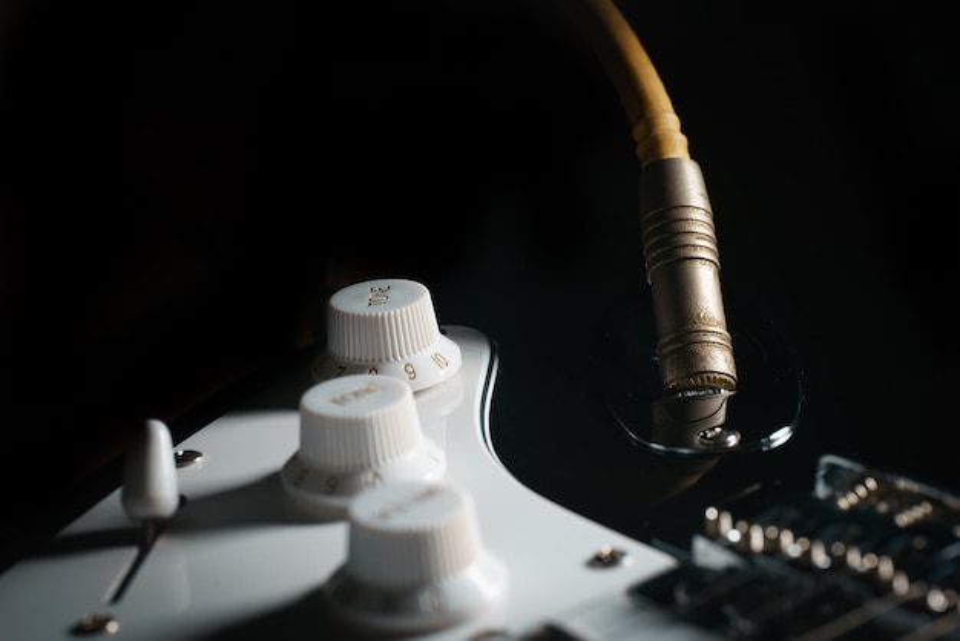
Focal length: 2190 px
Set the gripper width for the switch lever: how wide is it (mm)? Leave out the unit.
9
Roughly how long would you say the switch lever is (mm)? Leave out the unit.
28
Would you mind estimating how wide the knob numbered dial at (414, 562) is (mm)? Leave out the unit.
23
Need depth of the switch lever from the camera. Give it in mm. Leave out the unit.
333
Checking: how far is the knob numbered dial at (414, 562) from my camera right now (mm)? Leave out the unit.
299
